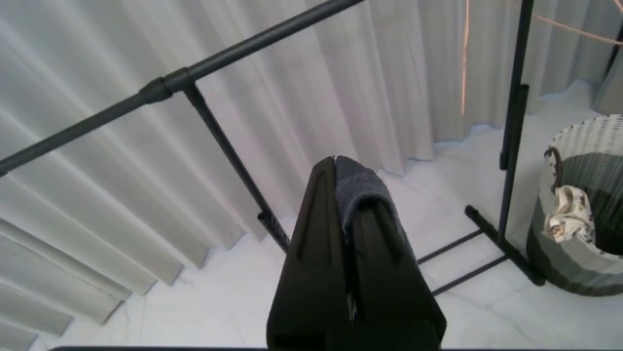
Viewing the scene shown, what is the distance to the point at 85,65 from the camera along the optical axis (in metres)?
1.005

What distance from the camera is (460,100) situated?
1519mm

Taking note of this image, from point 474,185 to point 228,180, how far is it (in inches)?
45.93

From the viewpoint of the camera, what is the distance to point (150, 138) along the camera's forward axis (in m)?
1.239

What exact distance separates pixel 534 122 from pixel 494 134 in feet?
0.660

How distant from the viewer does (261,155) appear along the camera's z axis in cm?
142.3

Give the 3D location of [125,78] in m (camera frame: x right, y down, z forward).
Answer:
(-0.629, -0.340, 1.073)

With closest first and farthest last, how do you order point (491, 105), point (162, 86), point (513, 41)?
point (162, 86) → point (513, 41) → point (491, 105)

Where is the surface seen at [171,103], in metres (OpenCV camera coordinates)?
(-0.508, -0.274, 1.168)

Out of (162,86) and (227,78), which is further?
(227,78)

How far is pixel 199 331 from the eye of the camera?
1.460m

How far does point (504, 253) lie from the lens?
124.5cm

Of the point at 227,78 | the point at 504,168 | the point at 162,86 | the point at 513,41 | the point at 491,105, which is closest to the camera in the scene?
the point at 162,86

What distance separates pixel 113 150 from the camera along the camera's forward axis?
1.234 metres

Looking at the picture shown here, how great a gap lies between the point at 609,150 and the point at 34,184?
2.035m

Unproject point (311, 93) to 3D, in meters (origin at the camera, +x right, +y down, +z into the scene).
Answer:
(0.008, -0.352, 1.320)

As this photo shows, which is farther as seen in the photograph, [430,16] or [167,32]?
[430,16]

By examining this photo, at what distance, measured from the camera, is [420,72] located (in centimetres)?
134.7

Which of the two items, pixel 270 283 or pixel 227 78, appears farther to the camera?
pixel 270 283

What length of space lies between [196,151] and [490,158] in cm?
140.8

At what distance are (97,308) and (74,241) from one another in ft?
1.628

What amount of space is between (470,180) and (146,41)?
148.8 cm

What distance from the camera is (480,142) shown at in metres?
1.671
